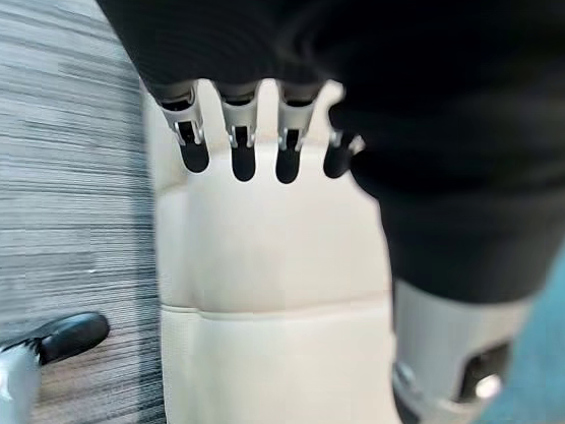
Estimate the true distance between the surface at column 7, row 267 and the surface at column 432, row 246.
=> Approximately 65.9 cm
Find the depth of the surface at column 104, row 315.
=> Approximately 56.2 cm
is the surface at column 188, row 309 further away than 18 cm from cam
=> Yes
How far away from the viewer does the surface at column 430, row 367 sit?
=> Approximately 7.2 cm
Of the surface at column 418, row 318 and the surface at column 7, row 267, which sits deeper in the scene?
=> The surface at column 7, row 267
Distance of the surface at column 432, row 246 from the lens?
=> Approximately 6.1 cm
